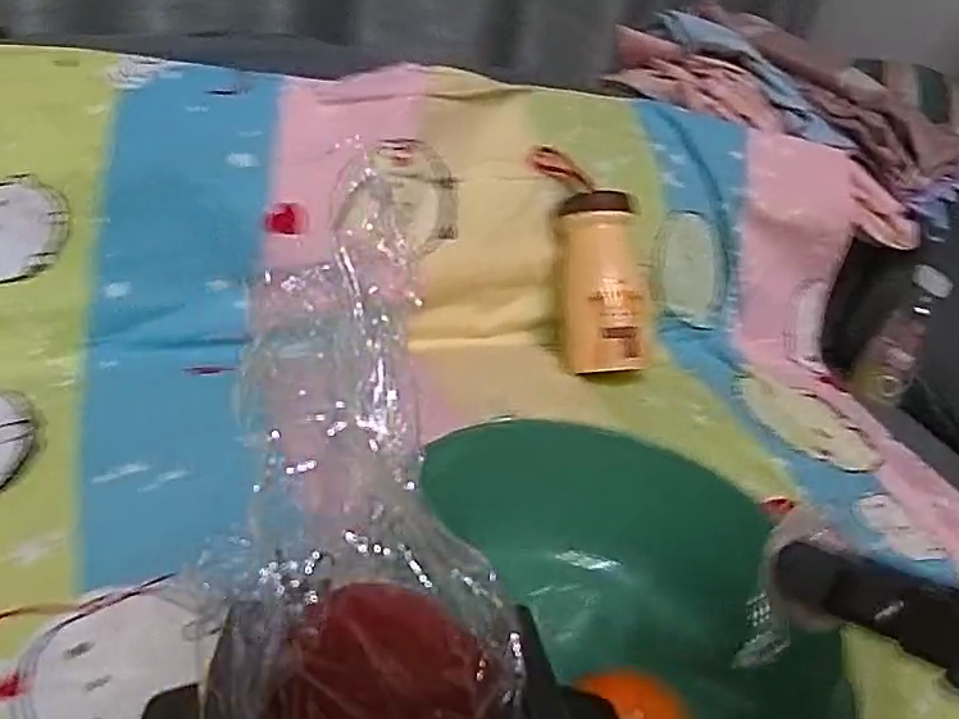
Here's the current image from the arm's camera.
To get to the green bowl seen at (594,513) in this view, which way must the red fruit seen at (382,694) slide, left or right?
right
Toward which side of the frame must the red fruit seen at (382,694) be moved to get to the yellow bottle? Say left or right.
right
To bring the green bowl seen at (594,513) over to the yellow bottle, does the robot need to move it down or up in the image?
up
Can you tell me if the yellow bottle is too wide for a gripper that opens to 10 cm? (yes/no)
No.
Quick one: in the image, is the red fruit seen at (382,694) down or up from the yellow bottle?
down
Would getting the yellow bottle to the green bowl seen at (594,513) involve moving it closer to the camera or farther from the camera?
closer
